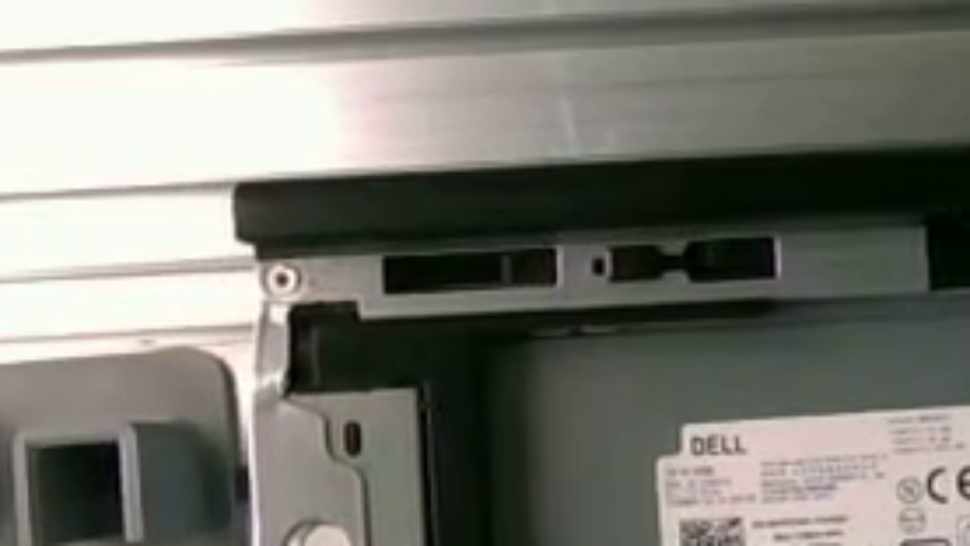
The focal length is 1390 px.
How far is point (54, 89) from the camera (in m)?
0.381
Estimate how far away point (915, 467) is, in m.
0.223
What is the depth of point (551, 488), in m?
0.222
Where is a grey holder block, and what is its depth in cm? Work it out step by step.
Position in the image: (131, 481)
Opposite edges: (14, 490), (213, 478)
Span in pixels = √((213 - 14)² + (490 - 478)²) = 199 px
Real span ≈ 5.1 cm
Distance from the camera = focal length × real span / span in pixels = 1390 × 5.1 / 199 = 35.6 cm
